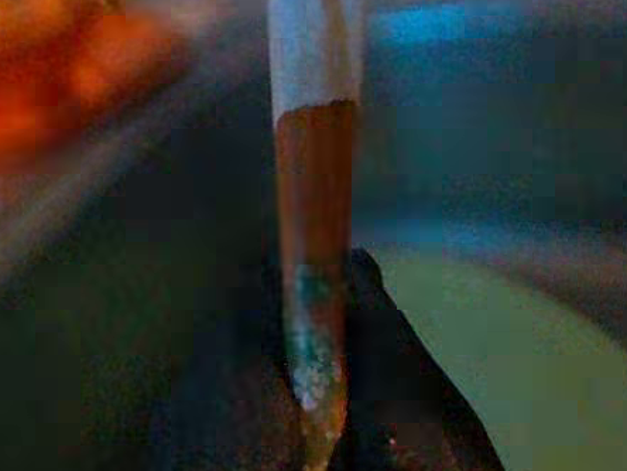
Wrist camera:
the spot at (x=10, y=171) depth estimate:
27.0 cm
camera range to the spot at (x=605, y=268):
37.8 cm
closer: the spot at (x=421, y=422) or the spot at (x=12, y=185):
The spot at (x=421, y=422)
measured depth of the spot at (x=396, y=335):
7.3 cm
